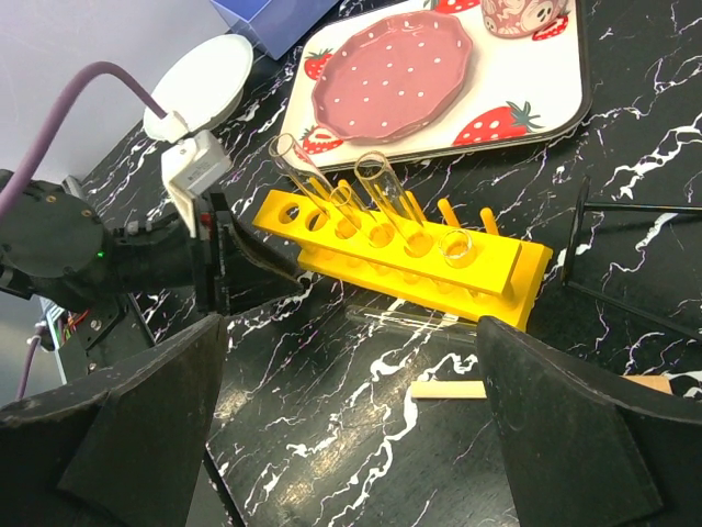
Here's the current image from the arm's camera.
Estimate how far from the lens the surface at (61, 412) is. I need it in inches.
2.7
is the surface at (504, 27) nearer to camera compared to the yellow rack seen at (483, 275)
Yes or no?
no
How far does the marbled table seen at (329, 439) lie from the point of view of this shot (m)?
0.370
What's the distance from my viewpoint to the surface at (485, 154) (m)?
0.424
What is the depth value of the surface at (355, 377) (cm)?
38.4
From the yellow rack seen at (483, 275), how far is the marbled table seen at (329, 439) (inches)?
7.9
